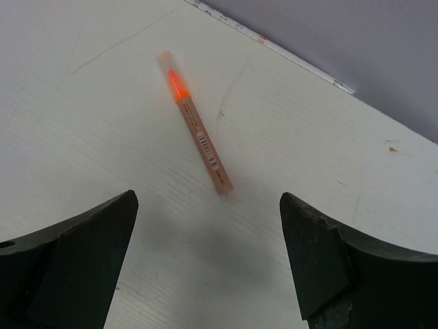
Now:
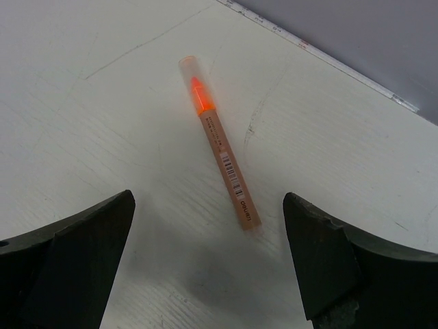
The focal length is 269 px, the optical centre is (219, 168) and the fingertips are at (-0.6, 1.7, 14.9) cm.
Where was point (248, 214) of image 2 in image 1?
[222, 180]
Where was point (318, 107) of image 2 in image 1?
[275, 92]
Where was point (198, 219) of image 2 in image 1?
[181, 189]
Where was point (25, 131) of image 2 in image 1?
[20, 122]
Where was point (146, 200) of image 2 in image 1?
[136, 176]
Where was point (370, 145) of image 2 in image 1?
[317, 121]
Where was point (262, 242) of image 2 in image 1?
[235, 204]
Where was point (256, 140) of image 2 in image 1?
[225, 121]
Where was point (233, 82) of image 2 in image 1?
[204, 73]
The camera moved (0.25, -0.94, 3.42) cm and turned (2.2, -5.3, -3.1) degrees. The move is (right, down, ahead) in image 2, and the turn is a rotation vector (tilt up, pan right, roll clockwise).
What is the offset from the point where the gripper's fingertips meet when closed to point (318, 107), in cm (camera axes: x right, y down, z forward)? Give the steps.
Same point in image 1: (275, 92)
Lens distortion: small
With the camera's turn undone = (275, 92) rotated by (-2.2, 5.3, 3.1) degrees = (305, 105)
Disparity in x = 305 - 318 = -13 px
Pixels from centre = 305 - 219 = 86 px
Depth = (focal length * move right - pixels from centre * move ahead) / disparity = (269 * 0.25 - 86 * 3.42) / (-13) = (67.25 - 294.12) / (-13) = -226.87 / (-13) = 17.5 cm
Right of the camera = (x - centre x) * depth / focal length = (318 - 219) * 17.5 / 269 = 6.4 cm
Down from the camera = (y - centre y) * depth / focal length = (107 - 168) * 17.5 / 269 = -4.0 cm
From the fingertips = (right, down, depth) - fingertips = (6.4, -4.0, 17.5) - (-0.6, 1.7, 14.9) = (7.0, -5.7, 2.6) cm
Is that point where the fingertips would close? no
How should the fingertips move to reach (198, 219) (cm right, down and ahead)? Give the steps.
Same point in image 1: (181, 189)
Lens distortion: small
With the camera's turn undone = (181, 189) rotated by (-2.2, 5.3, 3.1) degrees = (205, 198)
Disparity in y = 198 - 219 = -21 px
Pixels from centre = 198 - 168 = 30 px
Depth = (focal length * move down - pixels from centre * move ahead) / disparity = (269 * (-0.94) - 30 * 3.42) / (-21) = (-252.86 - 102.6) / (-21) = -355.46 / (-21) = 16.9 cm
Right of the camera = (x - centre x) * depth / focal length = (198 - 219) * 16.9 / 269 = -1.3 cm
Down from the camera = (y - centre y) * depth / focal length = (219 - 168) * 16.9 / 269 = 3.2 cm
From the fingertips = (right, down, depth) - fingertips = (-1.3, 3.2, 16.9) - (-0.6, 1.7, 14.9) = (-0.7, 1.5, 2.0) cm
Is that point where the fingertips would close? no
